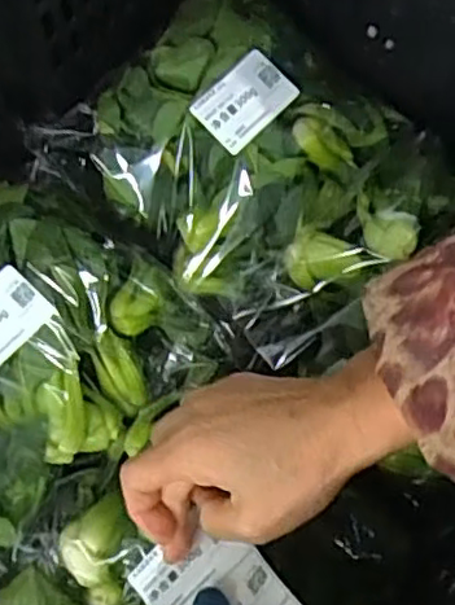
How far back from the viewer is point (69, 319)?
1.497 ft

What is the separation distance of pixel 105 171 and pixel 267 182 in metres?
0.103

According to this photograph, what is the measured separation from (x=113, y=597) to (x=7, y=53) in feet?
1.014

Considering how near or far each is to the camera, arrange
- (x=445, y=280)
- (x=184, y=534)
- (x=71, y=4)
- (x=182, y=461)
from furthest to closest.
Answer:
(x=71, y=4), (x=184, y=534), (x=182, y=461), (x=445, y=280)

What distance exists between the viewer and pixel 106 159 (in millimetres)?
495

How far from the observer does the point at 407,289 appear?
0.322m

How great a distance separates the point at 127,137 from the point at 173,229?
6.5 centimetres

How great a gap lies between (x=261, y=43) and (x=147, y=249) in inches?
5.85

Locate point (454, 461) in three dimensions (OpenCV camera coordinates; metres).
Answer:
(0.088, 0.062, 0.309)

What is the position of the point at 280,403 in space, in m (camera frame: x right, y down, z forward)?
(0.024, 0.046, 0.360)

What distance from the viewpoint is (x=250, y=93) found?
1.582 feet

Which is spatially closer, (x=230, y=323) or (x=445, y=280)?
(x=445, y=280)

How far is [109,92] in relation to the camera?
1.594 ft

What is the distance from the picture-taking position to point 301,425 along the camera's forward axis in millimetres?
346

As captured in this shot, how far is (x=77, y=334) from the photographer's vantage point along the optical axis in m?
0.460

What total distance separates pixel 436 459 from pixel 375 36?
0.302 meters

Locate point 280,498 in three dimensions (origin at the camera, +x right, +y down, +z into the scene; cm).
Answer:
(2.3, 8.5, 34.5)

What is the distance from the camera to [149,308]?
19.29 inches

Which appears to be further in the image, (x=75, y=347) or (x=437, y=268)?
(x=75, y=347)

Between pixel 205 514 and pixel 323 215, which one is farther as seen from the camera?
pixel 323 215

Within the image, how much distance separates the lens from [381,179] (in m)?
0.493

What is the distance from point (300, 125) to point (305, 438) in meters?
0.225

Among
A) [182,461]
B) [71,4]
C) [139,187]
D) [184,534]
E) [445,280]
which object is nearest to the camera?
[445,280]
